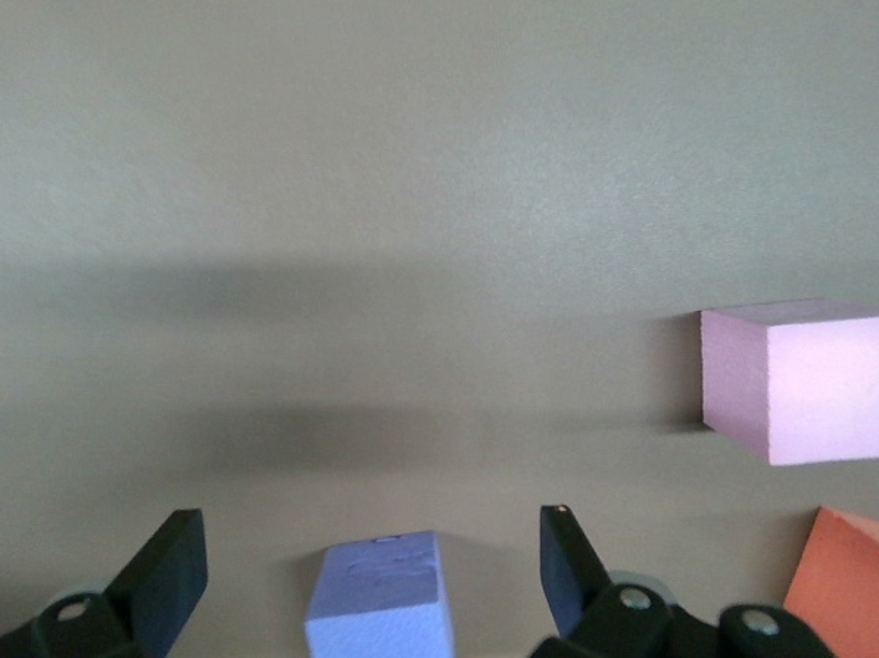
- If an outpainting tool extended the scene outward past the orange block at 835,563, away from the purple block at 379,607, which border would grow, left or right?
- Right.
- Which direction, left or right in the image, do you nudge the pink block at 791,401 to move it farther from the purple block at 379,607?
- Right.
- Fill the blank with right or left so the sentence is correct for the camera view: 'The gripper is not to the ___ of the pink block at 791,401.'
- Right.
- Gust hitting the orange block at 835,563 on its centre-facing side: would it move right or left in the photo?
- Right.
